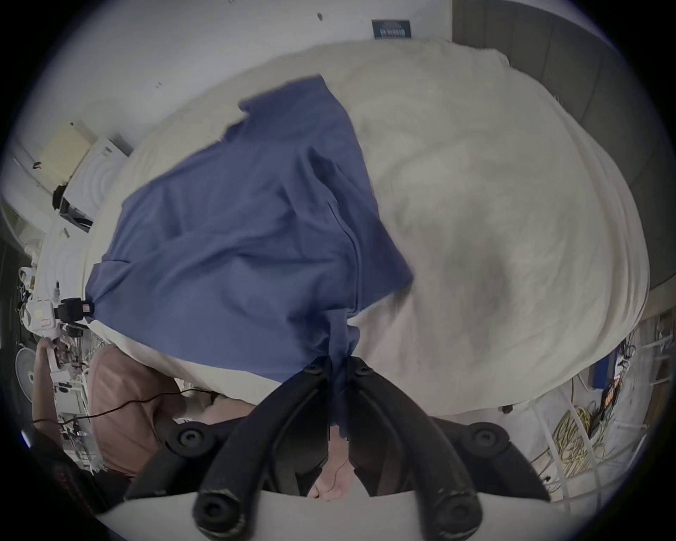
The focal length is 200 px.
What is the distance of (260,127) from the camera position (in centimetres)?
21.0

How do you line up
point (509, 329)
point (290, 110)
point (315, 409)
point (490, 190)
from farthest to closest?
point (290, 110), point (490, 190), point (509, 329), point (315, 409)

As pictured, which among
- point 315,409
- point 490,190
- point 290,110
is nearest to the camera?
point 315,409

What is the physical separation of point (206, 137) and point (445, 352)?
52.1cm

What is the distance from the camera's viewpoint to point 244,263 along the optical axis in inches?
6.60

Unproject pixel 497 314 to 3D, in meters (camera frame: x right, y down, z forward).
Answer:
(0.125, 0.034, 0.122)

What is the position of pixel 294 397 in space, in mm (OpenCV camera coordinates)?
(-17, 50, 68)

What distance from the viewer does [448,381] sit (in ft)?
0.411

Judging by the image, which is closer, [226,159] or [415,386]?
[415,386]

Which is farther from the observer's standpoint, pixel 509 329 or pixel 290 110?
pixel 290 110

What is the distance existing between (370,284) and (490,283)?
0.098 meters

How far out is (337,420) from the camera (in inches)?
3.43

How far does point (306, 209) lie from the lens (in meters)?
0.175

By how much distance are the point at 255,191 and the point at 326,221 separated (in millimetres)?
93

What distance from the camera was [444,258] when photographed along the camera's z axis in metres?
0.142

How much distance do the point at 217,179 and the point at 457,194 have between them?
10.64 inches

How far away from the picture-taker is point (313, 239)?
16.9 cm

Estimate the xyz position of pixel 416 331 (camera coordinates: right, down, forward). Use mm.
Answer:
(58, 45, 137)

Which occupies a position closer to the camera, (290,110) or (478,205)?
(478,205)

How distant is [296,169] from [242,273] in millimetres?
117

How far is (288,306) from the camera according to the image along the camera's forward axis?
0.489 ft

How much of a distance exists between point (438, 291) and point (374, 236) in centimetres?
6.6

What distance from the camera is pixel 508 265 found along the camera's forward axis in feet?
0.416
